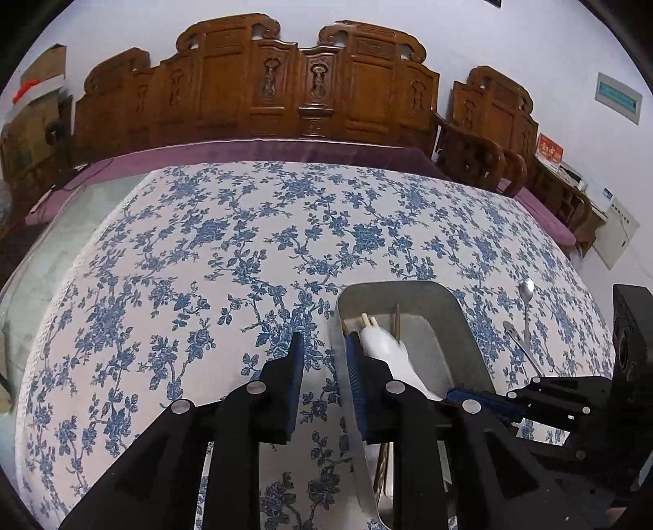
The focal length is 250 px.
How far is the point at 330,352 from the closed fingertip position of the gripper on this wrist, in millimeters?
108

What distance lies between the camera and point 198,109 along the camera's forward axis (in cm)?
87.9

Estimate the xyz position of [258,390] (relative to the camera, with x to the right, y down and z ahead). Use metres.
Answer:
(-0.024, 0.040, 0.081)

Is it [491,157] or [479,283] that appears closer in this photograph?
[479,283]

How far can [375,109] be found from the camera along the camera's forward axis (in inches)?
38.26

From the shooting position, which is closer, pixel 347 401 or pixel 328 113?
pixel 347 401

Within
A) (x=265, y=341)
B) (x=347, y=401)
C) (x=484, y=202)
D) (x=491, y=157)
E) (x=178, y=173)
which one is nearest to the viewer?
(x=347, y=401)

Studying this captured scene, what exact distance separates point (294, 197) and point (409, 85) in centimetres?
103.7

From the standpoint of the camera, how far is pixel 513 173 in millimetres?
665

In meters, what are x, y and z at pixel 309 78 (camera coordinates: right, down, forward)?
(-0.075, -0.903, 0.872)

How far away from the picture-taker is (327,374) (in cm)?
21.6

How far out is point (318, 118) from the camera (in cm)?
98.1

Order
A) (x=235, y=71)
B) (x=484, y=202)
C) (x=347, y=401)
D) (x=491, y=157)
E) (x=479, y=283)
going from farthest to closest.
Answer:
(x=235, y=71), (x=491, y=157), (x=484, y=202), (x=479, y=283), (x=347, y=401)

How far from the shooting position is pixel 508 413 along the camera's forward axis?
11.3 cm

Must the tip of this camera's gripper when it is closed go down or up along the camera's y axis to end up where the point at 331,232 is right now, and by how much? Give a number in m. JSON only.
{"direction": "up", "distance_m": 0.100}

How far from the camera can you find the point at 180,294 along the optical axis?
253 mm

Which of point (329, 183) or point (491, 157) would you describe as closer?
point (329, 183)

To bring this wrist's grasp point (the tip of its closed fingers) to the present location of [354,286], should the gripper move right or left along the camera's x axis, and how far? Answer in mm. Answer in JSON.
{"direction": "right", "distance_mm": 26}

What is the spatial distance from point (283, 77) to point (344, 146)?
17.94 inches

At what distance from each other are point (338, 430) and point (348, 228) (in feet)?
0.91

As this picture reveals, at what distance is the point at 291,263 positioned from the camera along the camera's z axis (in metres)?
0.31

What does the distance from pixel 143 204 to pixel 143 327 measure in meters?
0.29

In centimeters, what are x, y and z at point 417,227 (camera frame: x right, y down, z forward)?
(15.4, -8.5, 39.9)

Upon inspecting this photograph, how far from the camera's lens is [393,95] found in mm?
934

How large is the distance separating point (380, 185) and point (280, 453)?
48.8cm

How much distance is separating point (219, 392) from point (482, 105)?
1601 mm

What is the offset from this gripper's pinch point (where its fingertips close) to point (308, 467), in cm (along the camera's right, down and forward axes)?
(-1.4, 11.5, 2.6)
